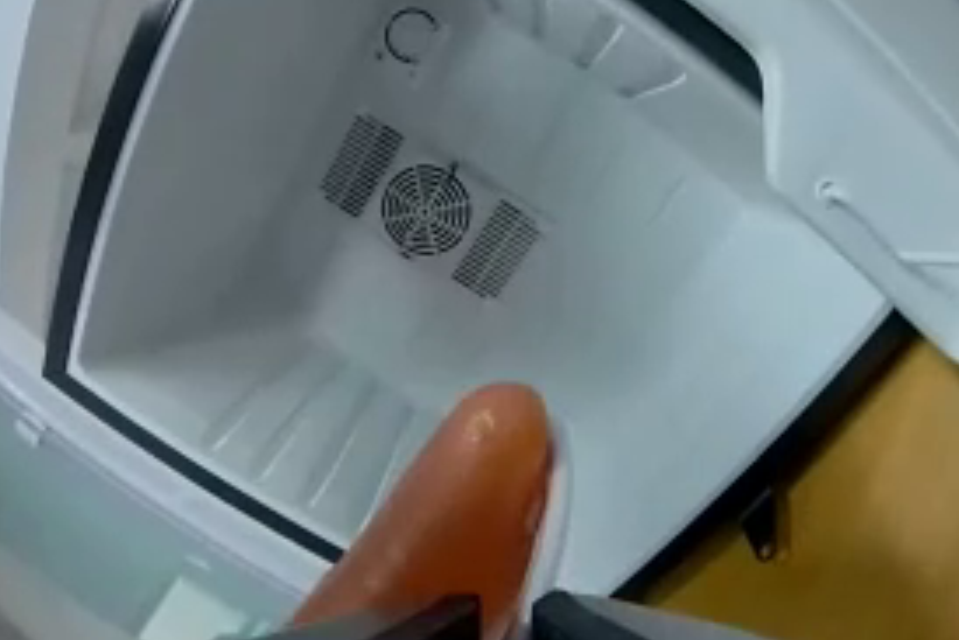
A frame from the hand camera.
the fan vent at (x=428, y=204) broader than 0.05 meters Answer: yes
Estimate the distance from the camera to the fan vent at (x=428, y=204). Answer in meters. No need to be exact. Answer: 0.46 meters
